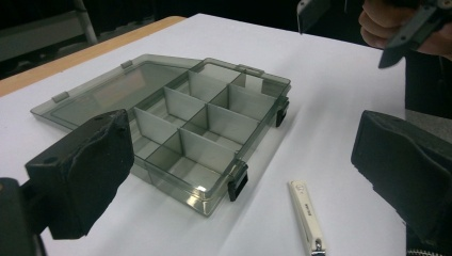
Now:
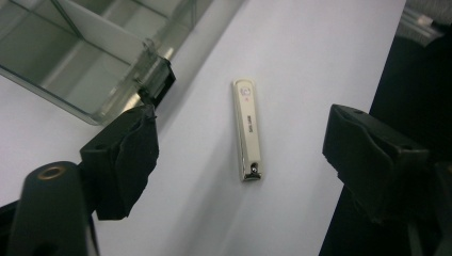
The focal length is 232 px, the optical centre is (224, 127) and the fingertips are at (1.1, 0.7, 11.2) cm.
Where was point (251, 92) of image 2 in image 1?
[304, 188]
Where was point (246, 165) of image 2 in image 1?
[311, 241]
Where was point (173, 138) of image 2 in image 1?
[248, 223]
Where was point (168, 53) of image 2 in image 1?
[245, 162]
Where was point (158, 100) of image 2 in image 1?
[237, 193]
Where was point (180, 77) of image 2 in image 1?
[250, 179]
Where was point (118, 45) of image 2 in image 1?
[212, 156]
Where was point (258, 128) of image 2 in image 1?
[315, 214]
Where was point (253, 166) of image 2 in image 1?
[317, 242]
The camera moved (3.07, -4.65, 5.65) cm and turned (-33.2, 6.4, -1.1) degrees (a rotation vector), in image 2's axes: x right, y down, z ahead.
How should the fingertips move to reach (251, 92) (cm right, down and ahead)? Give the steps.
Same point in image 1: (304, 188)
Lens distortion: small
With the camera's turn undone = (304, 188) rotated by (33.2, -6.4, 1.1) degrees = (277, 51)
Shift in y = 51 - 92 = -41 px
Pixels from centre = 51 - 127 = -76 px
Depth = (focal length * move down - pixels from centre * move ahead) / shift = (232 * (-4.65) - (-76) * 5.65) / (-41) = (-1078.8 - (-429.4)) / (-41) = -649.4 / (-41) = 15.8 cm
Right of the camera = (x - centre x) * depth / focal length = (251 - 224) * 15.8 / 232 = 1.8 cm
Down from the camera = (y - centre y) * depth / focal length = (92 - 127) * 15.8 / 232 = -2.4 cm
Offset = (right, down, depth) - fingertips = (1.8, -2.4, 15.8) - (1.1, 0.7, 11.2) = (0.7, -3.1, 4.6) cm
Would closing now pinch that exact spot? no
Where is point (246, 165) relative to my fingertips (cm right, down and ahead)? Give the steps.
Same point in image 1: (311, 241)
Lens distortion: small
With the camera's turn undone = (311, 241) rotated by (33.2, -6.4, 1.1) degrees = (275, 98)
Shift in y = 98 - 165 = -67 px
Pixels from centre = 98 - 127 = -29 px
Depth = (focal length * move down - pixels from centre * move ahead) / shift = (232 * (-4.65) - (-29) * 5.65) / (-67) = (-1078.8 - (-163.85)) / (-67) = -914.95 / (-67) = 13.7 cm
Right of the camera = (x - centre x) * depth / focal length = (246 - 224) * 13.7 / 232 = 1.3 cm
Down from the camera = (y - centre y) * depth / focal length = (165 - 127) * 13.7 / 232 = 2.2 cm
Offset = (right, down, depth) - fingertips = (1.3, 2.2, 13.7) - (1.1, 0.7, 11.2) = (0.2, 1.5, 2.5) cm
Would closing now pinch that exact spot? no
